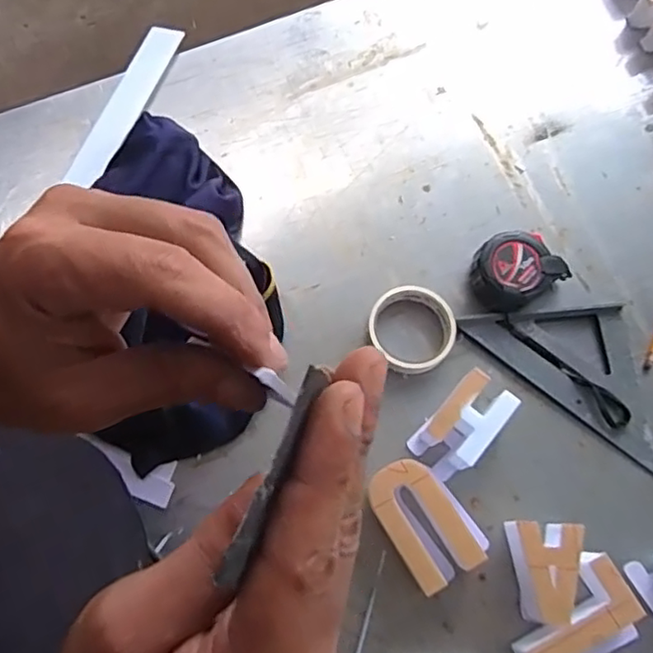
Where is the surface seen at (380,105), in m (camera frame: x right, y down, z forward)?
(0.066, -0.278, 0.776)

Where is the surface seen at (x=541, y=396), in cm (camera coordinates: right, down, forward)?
(22.4, 7.3, 67.5)

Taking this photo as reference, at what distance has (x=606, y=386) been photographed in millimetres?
673

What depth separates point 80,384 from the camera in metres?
0.187

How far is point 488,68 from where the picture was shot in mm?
800

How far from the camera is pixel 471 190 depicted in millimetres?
744

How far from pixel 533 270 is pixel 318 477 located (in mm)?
577

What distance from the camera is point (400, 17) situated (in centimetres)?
81.9

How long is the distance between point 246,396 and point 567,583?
502mm

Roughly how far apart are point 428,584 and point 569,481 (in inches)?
7.38

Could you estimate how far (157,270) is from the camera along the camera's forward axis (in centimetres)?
16.5

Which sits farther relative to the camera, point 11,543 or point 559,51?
point 559,51

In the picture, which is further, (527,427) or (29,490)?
(527,427)

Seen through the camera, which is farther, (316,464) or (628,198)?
(628,198)

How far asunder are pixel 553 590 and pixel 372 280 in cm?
34.4

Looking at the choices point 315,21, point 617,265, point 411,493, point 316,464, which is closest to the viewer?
point 316,464

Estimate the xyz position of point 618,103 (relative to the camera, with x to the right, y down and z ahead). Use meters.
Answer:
(0.365, -0.281, 0.806)

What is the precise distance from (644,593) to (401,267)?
39.4 centimetres

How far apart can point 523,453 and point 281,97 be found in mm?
506

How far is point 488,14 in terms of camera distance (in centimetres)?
82.3

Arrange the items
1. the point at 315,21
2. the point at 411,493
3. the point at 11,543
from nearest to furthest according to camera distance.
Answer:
the point at 11,543 < the point at 411,493 < the point at 315,21

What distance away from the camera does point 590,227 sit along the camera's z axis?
0.741 m

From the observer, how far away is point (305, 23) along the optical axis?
0.811 m
